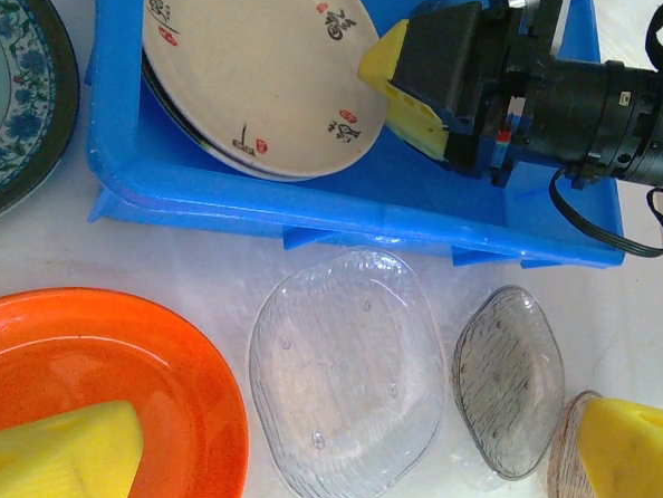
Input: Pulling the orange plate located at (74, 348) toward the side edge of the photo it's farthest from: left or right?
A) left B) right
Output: B) right
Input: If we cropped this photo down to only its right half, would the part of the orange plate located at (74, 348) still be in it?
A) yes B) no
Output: B) no
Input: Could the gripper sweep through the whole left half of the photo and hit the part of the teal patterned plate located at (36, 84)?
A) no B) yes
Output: B) yes
